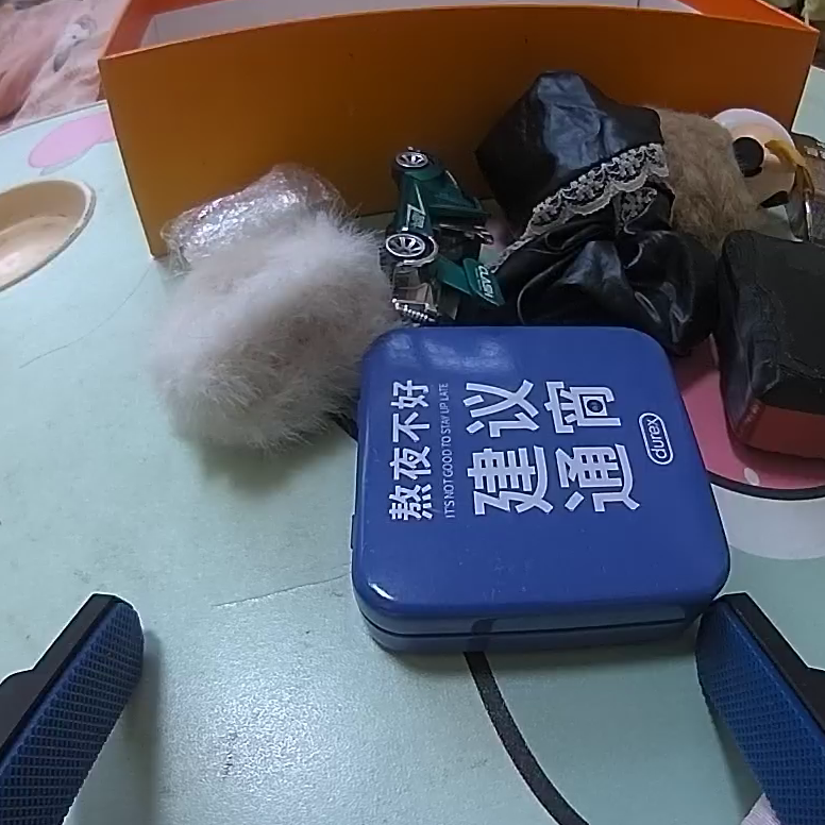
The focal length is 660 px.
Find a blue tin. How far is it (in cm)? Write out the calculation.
Position in the image: (533, 478)
Opposite edges: (356, 488), (710, 488)
Apparent size = 710 - 356 = 354 px
Actual size: about 6.4 cm
Distance from the camera = focal length * actual size / apparent size = 660 * 6.4 / 354 = 11.9 cm
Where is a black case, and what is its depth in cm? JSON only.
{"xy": [805, 351], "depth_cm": 12.7}
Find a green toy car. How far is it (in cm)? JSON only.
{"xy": [436, 234], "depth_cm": 16.2}
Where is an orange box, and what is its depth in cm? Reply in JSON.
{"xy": [454, 53], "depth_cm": 17.2}
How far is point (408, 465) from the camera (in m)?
0.12
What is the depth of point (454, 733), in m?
0.11
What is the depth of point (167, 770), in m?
0.10
